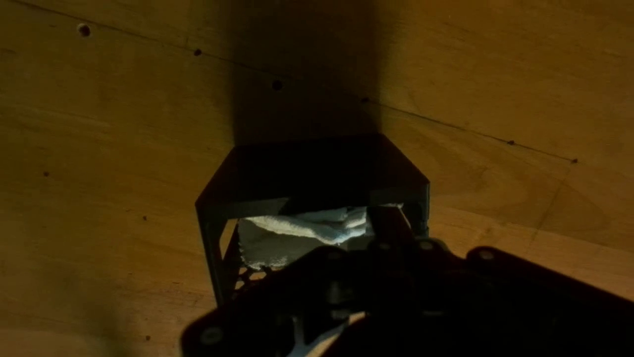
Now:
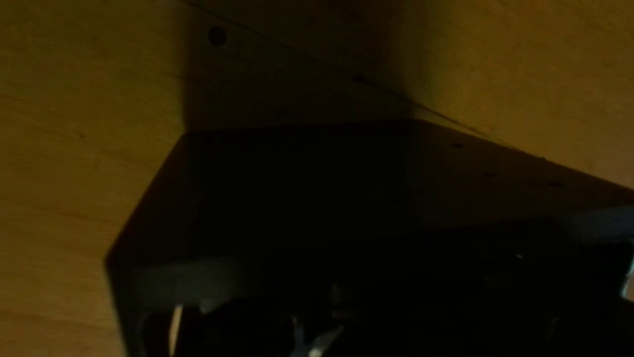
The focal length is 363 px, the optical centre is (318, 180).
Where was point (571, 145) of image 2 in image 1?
[535, 130]
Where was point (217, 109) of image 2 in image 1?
[280, 127]
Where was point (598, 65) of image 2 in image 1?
[547, 71]
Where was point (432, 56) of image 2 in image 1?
[414, 80]
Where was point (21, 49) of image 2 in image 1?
[178, 105]
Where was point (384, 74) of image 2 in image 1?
[381, 95]
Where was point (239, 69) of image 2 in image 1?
[291, 103]
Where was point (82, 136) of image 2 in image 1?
[208, 148]
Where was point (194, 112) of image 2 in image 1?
[267, 130]
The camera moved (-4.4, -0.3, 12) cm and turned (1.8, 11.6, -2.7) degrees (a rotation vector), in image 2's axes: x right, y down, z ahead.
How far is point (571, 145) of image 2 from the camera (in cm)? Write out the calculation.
Same point in image 1: (535, 130)
Lens distortion: small
Corrected for the turn = (535, 130) rotated by (-1.8, -11.6, 2.7) degrees = (446, 153)
Disparity in x = 446 − 571 = -125 px
Pixels from centre = 446 − 318 = 128 px
Depth = (focal length × move right − pixels from centre × move ahead) / disparity = (363 × (-4.4) − 128 × 12) / (-125) = (-1597.2 − 1536) / (-125) = -3133.2 / (-125) = 25.1 cm
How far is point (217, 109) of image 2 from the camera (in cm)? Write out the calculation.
Same point in image 1: (280, 127)
Lens distortion: small
Corrected for the turn = (280, 127) rotated by (-1.8, -11.6, 2.7) degrees = (206, 133)
Disparity in y = 133 − 109 = 24 px
Pixels from centre = 133 − 180 = -47 px
Depth = (focal length × move down − pixels from centre × move ahead) / disparity = (363 × (-0.3) − (-47) × 12) / 24 = (-108.9 − (-564)) / 24 = 455.1 / 24 = 19.0 cm
